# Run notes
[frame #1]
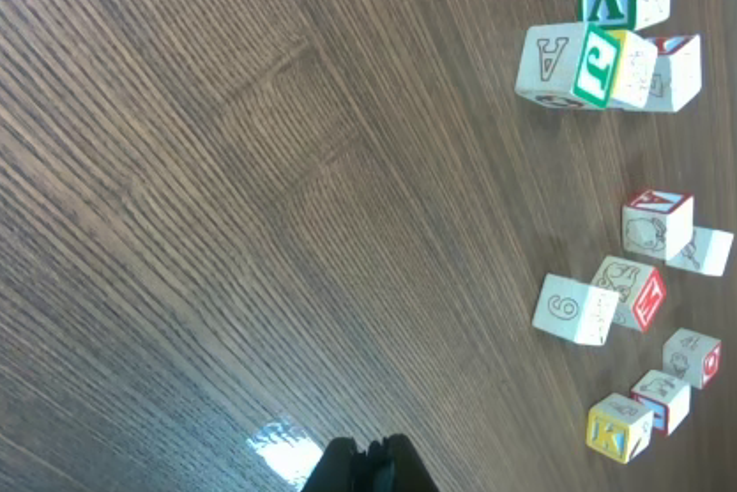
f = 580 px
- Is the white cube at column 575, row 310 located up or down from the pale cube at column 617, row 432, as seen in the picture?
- up
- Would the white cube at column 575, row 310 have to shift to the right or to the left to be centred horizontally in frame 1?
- left
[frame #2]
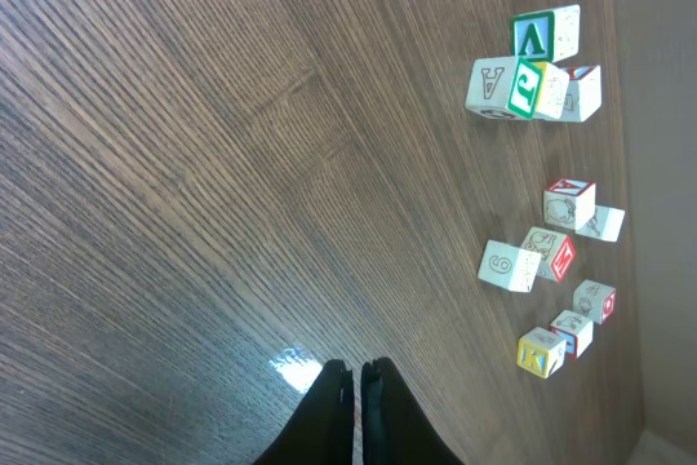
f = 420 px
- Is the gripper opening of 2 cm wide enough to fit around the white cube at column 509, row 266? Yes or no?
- no
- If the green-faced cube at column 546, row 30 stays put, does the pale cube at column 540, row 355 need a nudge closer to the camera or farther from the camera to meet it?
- closer
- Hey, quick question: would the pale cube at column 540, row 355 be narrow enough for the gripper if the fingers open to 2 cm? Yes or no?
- no
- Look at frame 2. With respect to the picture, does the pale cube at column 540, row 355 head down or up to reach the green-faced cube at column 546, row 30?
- up
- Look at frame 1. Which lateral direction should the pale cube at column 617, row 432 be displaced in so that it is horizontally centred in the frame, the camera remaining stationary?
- left
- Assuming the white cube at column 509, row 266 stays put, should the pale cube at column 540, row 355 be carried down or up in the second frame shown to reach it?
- up
